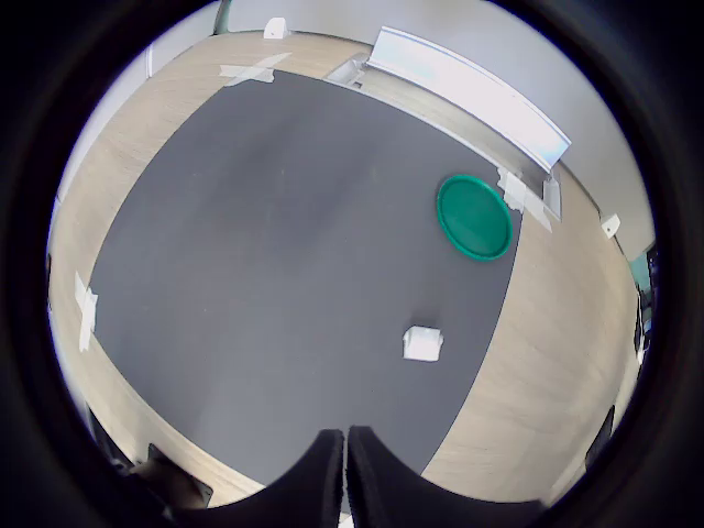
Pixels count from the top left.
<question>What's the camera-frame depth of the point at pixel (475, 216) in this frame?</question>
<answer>27.0 centimetres.</answer>
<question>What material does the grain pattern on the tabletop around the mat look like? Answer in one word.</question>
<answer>Wood</answer>
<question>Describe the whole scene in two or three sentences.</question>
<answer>A wide-angle view looks down on a wooden table with a dark grey mat taped onto it. A round green lid or dish and a small white block-like object rest on the mat. Dark gripper fingers show at the bottom edge, and a long white panel stands along the far side.</answer>
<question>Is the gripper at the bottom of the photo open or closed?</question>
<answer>Closed, or nearly closed</answer>
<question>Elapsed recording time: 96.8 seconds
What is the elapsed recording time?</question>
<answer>96.8 seconds</answer>
